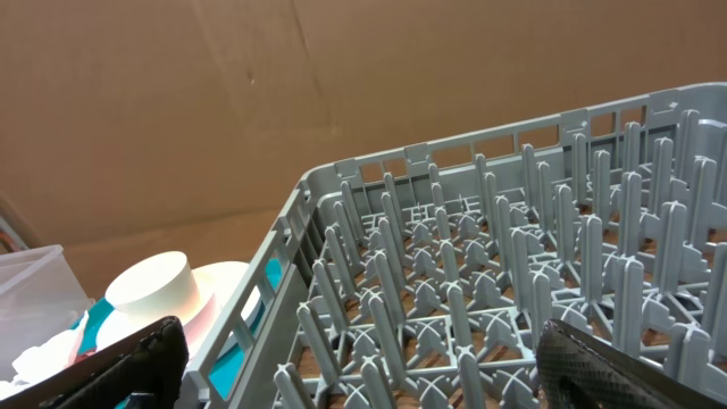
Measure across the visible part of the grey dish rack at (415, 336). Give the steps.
Physical size ≈ 41.5 cm
Edges: (255, 256), (718, 242)
Size in pixels = √((718 - 255)² + (256 - 242)²) = 463 px
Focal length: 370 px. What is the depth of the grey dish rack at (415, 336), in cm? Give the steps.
Distance from the camera = focal length × physical size / size in pixels = 370 × 41.5 / 463 = 33.2 cm
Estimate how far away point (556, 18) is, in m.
0.484
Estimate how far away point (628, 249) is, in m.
0.329
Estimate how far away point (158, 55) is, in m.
0.586
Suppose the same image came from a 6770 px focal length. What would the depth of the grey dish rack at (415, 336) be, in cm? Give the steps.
Distance from the camera = focal length × physical size / size in pixels = 6770 × 41.5 / 463 = 606.8 cm
